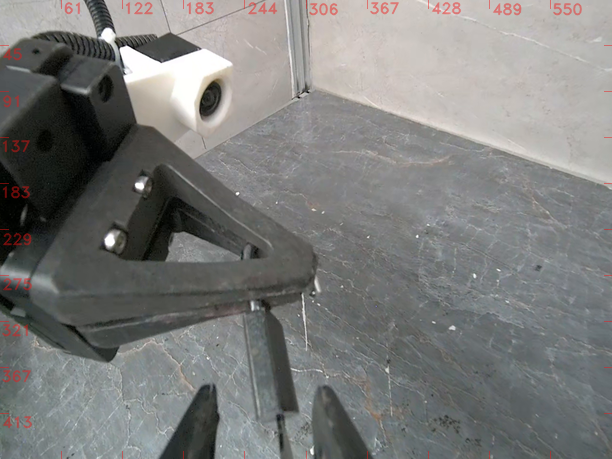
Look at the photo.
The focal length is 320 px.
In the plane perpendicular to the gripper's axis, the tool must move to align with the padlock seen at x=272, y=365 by 0.3 cm right and 0.8 cm up.
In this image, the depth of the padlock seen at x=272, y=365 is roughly 9.5 cm.
